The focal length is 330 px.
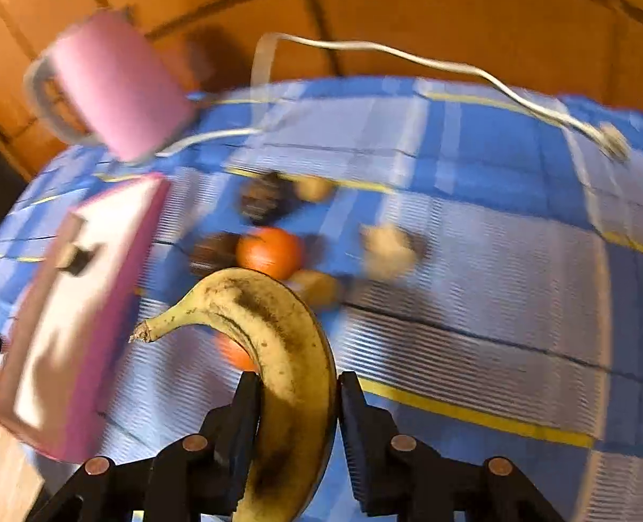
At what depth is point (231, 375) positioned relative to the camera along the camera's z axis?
0.190 metres

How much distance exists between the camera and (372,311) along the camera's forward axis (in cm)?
20.0

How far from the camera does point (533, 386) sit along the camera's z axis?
145 mm

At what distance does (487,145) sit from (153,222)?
0.323 m

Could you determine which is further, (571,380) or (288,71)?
(288,71)

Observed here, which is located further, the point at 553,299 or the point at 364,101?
the point at 364,101

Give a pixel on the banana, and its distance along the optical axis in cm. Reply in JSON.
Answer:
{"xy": [283, 347], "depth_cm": 10.2}

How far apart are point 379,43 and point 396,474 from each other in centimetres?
44.9

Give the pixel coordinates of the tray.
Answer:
(112, 262)

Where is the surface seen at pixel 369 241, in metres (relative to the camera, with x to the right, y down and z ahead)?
(0.029, -0.012, 0.198)

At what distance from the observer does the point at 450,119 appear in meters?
0.291

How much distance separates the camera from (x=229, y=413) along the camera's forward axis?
0.085 metres

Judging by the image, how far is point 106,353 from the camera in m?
0.211

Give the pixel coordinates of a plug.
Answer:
(611, 143)

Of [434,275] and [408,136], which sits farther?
[408,136]

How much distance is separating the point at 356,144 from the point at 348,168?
37 millimetres

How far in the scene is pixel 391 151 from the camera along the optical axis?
0.283m

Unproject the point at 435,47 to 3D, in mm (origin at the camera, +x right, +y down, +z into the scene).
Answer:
(146, -270, 330)

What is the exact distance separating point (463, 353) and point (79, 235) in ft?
1.504

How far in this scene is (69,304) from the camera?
0.278 meters
